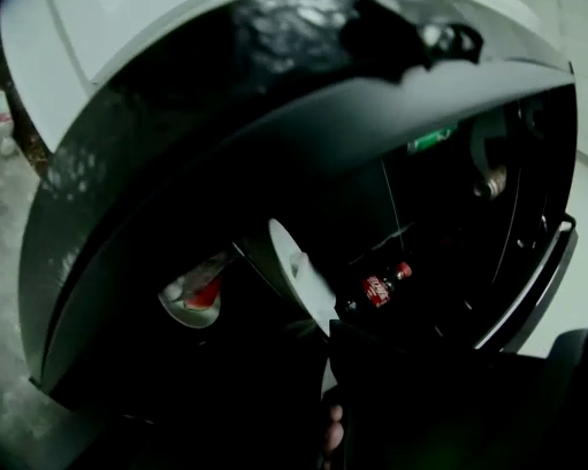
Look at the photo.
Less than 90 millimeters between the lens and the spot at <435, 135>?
no
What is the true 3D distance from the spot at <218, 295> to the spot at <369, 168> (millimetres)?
355 millimeters
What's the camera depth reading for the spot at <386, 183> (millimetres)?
273 millimeters
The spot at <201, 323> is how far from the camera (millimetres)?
252 millimeters
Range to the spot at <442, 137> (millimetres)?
175 millimeters
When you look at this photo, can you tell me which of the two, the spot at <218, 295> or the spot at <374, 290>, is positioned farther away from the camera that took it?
the spot at <218, 295>
